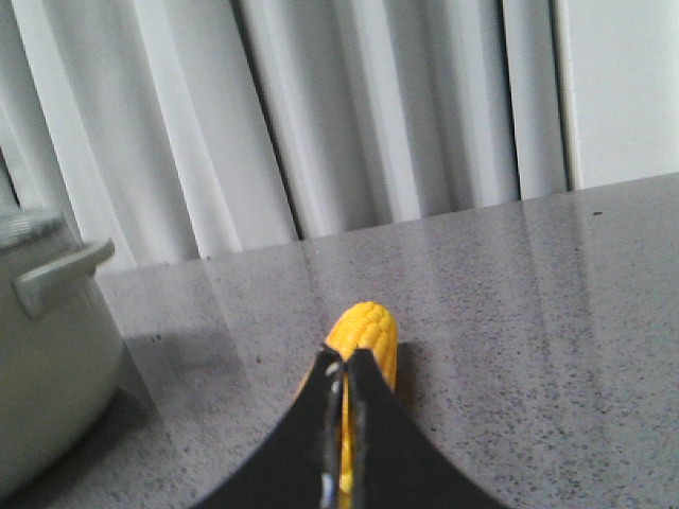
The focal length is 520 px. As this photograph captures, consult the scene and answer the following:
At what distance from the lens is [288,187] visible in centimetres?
73.1

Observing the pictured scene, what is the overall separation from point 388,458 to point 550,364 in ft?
0.888

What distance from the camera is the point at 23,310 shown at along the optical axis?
301 mm

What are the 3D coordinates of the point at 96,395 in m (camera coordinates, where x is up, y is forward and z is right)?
(-0.098, 0.340, -0.161)

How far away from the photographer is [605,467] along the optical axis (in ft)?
0.757

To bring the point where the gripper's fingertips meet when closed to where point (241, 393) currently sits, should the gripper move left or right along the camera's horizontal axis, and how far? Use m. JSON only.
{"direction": "left", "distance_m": 0.072}

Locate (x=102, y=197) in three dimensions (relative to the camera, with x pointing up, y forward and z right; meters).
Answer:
(0.066, 0.752, -0.347)

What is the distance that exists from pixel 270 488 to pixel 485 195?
669 millimetres

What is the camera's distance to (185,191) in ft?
2.422

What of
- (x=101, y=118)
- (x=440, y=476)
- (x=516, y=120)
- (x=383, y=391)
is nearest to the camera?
(x=440, y=476)

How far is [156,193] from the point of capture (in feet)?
2.475

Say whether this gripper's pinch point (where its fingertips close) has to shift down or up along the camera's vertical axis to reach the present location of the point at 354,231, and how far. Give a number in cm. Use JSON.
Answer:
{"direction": "up", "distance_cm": 4.8}

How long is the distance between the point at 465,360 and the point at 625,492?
131mm

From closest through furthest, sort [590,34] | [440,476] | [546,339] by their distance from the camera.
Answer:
1. [440,476]
2. [546,339]
3. [590,34]

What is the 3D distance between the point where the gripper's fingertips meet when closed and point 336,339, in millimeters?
189

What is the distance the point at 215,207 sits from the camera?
0.734 m

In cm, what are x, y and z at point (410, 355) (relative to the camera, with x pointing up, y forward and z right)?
(-7.8, 35.9, 4.6)

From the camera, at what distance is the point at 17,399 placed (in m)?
0.293

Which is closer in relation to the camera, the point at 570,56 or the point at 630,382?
the point at 630,382

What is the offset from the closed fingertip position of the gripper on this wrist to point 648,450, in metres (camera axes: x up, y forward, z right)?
(-0.061, 0.117, 0.136)

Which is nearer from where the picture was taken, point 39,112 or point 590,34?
point 590,34

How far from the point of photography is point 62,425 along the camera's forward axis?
1.033 feet

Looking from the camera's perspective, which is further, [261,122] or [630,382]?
[261,122]

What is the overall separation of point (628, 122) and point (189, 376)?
0.559m

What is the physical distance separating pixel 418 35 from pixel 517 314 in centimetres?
42.1

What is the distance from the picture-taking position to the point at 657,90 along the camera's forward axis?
599 millimetres

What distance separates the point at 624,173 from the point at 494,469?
1.684 ft
